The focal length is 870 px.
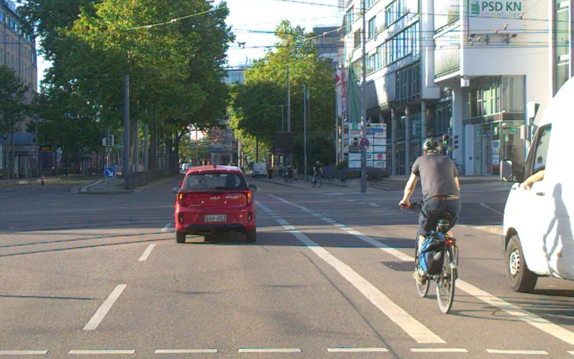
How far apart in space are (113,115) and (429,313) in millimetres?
47017

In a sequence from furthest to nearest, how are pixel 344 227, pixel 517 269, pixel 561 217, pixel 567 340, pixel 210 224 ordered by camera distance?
pixel 344 227 → pixel 210 224 → pixel 517 269 → pixel 561 217 → pixel 567 340

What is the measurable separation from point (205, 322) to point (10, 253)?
787 centimetres

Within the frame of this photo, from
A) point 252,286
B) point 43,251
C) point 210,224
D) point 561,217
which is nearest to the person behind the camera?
point 561,217

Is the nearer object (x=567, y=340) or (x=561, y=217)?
(x=567, y=340)

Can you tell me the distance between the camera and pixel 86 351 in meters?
6.99

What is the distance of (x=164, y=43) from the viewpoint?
5477 centimetres

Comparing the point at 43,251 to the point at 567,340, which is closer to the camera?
the point at 567,340

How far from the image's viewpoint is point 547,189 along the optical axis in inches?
399

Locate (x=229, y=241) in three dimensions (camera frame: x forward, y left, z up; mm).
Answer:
(16646, 1101, -1115)

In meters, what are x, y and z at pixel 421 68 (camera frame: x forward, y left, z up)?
(72.50, -11.07, 8.76)

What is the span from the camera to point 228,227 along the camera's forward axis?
1699 cm

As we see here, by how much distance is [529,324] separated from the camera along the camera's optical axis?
27.7 feet

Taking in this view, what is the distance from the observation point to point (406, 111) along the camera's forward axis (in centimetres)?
7878

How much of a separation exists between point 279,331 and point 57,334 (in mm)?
1944

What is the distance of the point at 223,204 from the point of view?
16.5 metres

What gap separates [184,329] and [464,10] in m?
53.3

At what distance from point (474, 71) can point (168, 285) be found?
181ft

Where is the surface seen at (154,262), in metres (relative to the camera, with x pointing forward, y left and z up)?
(13.08, 1.99, -1.18)

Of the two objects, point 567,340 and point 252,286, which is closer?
point 567,340

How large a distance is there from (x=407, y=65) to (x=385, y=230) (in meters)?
59.0

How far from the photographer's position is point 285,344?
723 cm

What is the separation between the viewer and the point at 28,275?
11.5m
